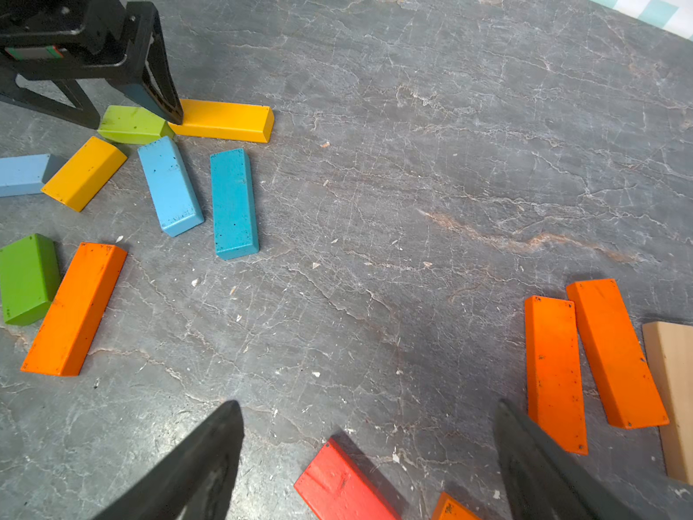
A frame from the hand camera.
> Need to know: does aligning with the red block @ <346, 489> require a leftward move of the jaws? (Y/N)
Y
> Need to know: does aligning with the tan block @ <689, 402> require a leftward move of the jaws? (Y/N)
N
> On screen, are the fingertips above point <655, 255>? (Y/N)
N
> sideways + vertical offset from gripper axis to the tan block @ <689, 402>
right by 204 millimetres; down by 74 millimetres
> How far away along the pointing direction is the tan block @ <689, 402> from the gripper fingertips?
about 69 millimetres
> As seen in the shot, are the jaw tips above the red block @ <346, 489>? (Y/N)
Y
